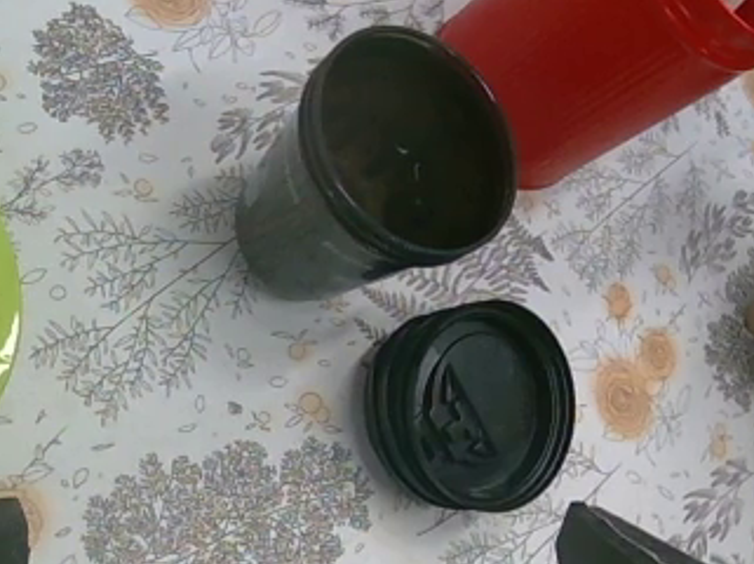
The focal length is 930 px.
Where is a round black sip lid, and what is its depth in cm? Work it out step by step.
Location: (468, 386)
Endpoints: (470, 306), (470, 508)
Apparent size = 508 - 306 = 202 px
True size ≈ 8.9 cm
Distance from the camera = focal length × true size / apparent size = 930 × 8.9 / 202 = 41.0 cm
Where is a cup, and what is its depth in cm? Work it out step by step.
Location: (384, 179)
Endpoints: (246, 190), (504, 119)
Apparent size = √((504 - 246)² + (190 - 119)²) = 268 px
True size ≈ 10.5 cm
Distance from the camera = focal length × true size / apparent size = 930 × 10.5 / 268 = 36.4 cm
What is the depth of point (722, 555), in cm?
52.0
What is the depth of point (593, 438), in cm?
49.0
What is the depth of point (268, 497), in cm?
39.4
